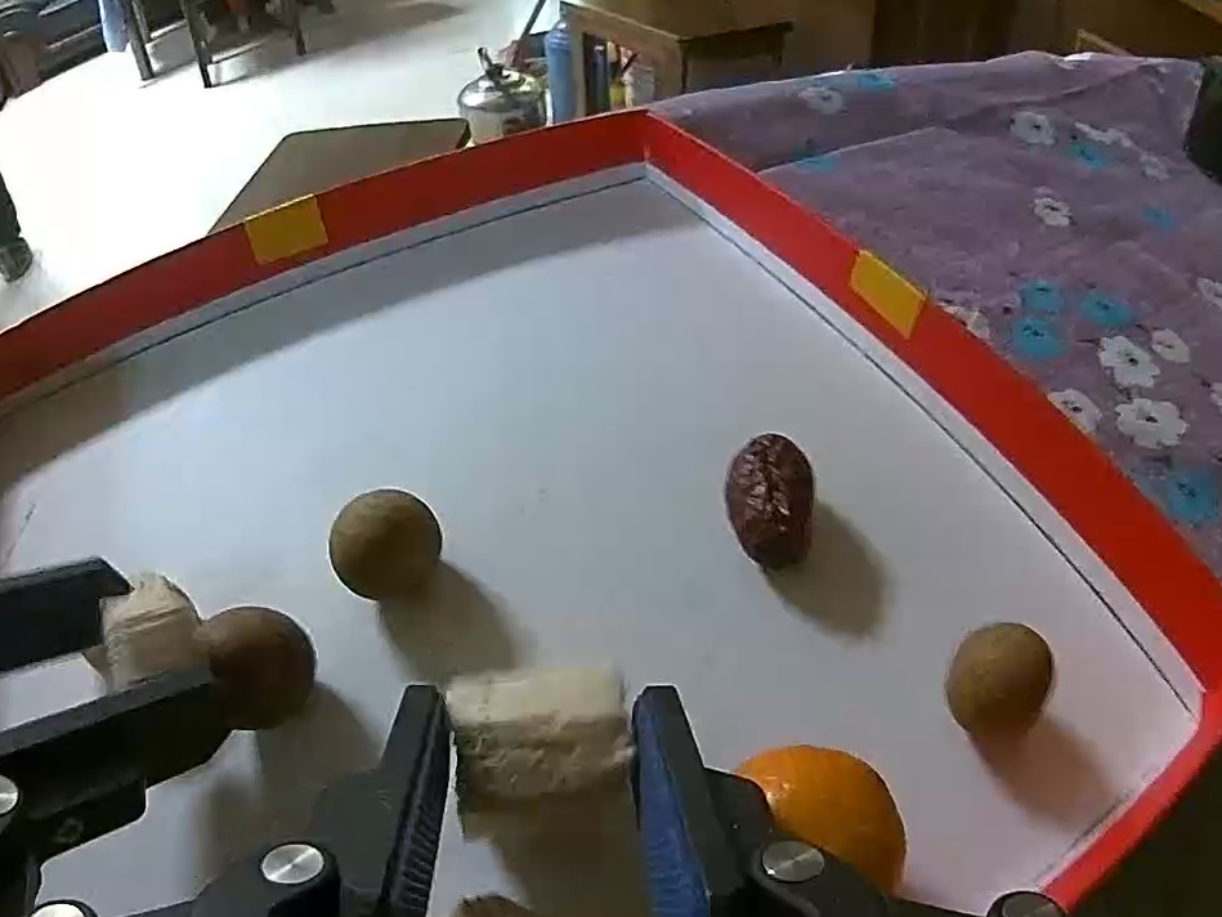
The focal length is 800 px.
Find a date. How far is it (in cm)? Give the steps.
Position in the image: (771, 500)
Endpoints: (770, 433), (770, 571)
Span in the image = 571 - 433 = 138 px
Actual span ≈ 2.9 cm
Distance from the camera = focal length × actual span / span in the image = 800 × 2.9 / 138 = 16.8 cm
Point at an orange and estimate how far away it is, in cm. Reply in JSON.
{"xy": [829, 809], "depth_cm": 10.2}
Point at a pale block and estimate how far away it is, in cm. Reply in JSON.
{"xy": [540, 732], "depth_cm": 11.1}
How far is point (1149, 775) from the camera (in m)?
0.119
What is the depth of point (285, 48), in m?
2.663
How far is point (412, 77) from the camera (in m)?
2.232
